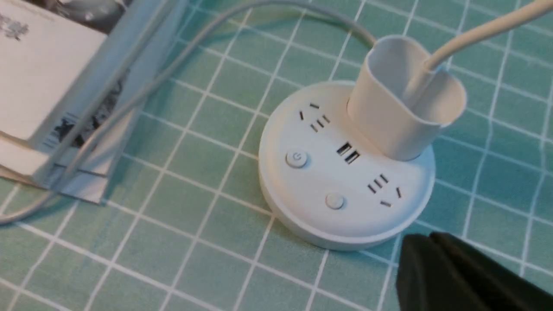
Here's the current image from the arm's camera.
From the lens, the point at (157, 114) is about 0.33 m away.
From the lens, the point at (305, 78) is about 0.35 m away.
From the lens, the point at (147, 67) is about 0.34 m away.
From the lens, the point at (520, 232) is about 0.31 m away.
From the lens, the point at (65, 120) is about 0.30 m away.
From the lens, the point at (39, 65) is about 0.30 m away.
